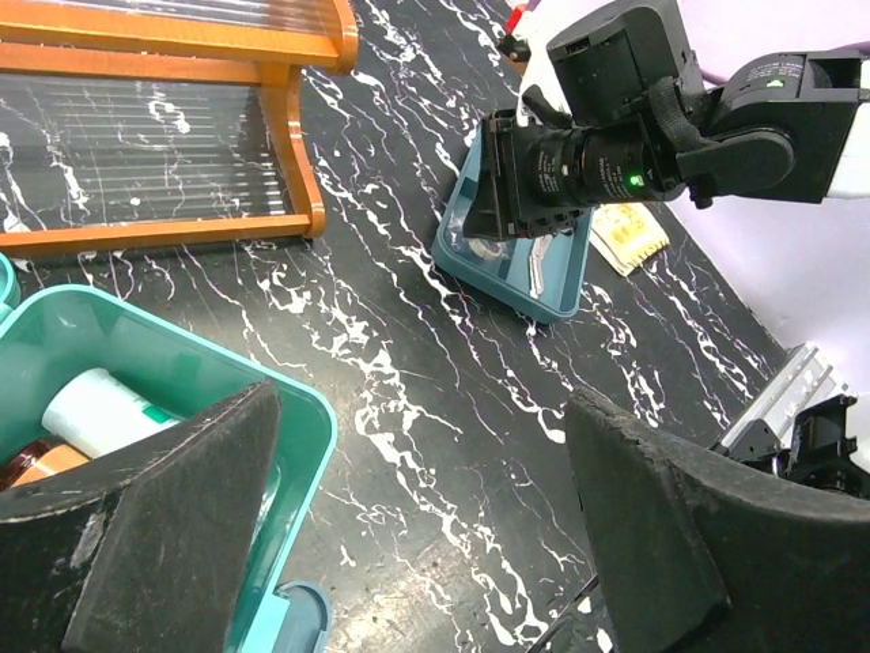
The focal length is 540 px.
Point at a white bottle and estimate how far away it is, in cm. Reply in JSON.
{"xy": [95, 414], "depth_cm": 29.8}
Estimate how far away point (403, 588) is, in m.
0.369
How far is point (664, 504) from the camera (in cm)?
8.8
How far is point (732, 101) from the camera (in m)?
0.284
